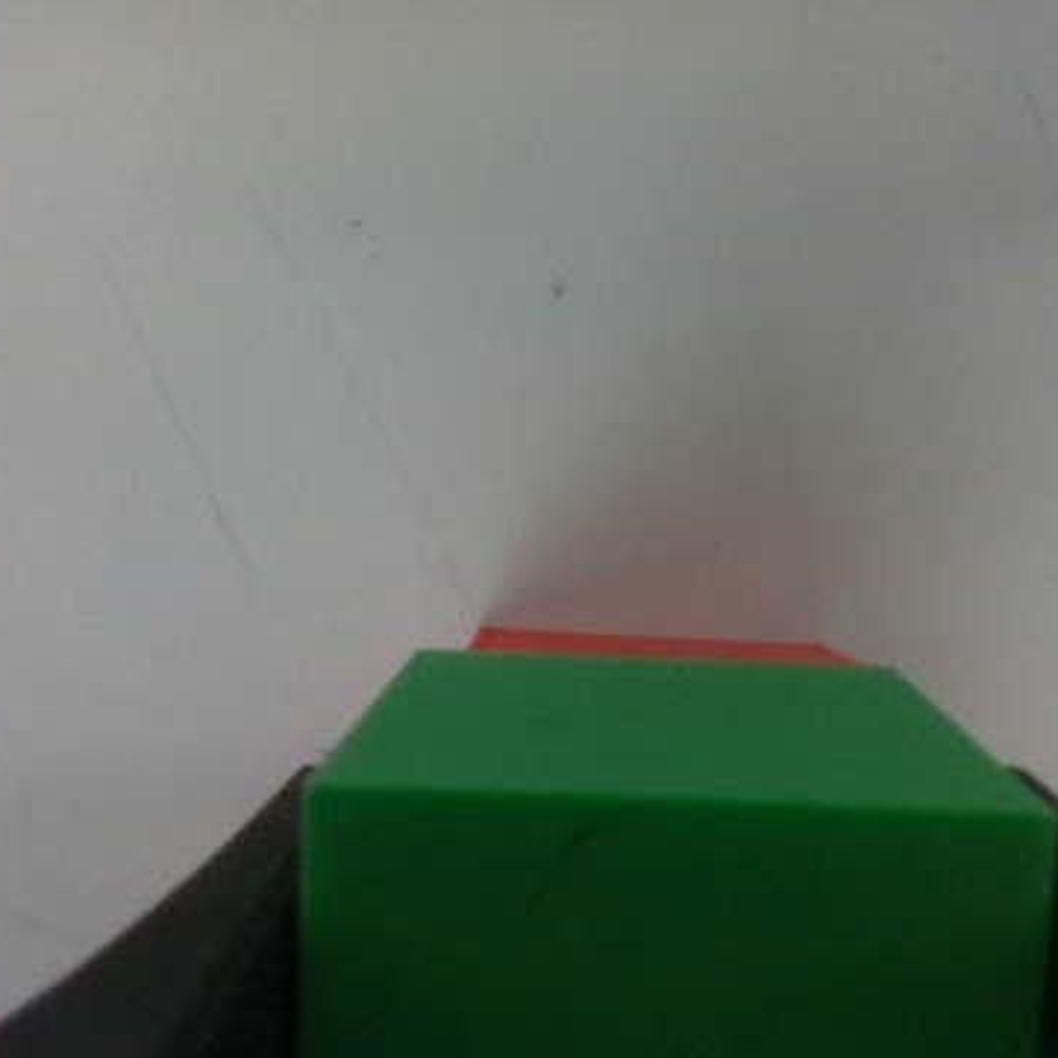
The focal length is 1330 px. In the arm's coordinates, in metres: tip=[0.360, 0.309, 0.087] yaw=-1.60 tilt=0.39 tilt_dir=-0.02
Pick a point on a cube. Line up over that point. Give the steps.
Cube: at (680, 862)
Where the gripper would land: (647, 880)
Offset right in the image ≈ 0.001 m
Offset up in the image ≈ 0.007 m
Image right, in the arm's axes = (cos(yaw), sin(yaw)) = (cos(-1.60), sin(-1.60)) = (-0.029, -1.000)
Image up, in the arm's axes = (-sin(yaw), cos(yaw)) = (1.000, -0.029)
Move = offset right * image right + offset up * image up = 0.001 * (-0.029, -1.000) + 0.007 * (1.000, -0.029) = (0.007, -0.001) m
New position = tip + move = (0.360, 0.309) + (0.007, -0.001) = (0.367, 0.308) m
Length of the move = sqrt(0.007^2 + (-0.001)^2) = 0.007 m
Already lined up (within 0.02 m)? 0.007 < 0.02, so yes
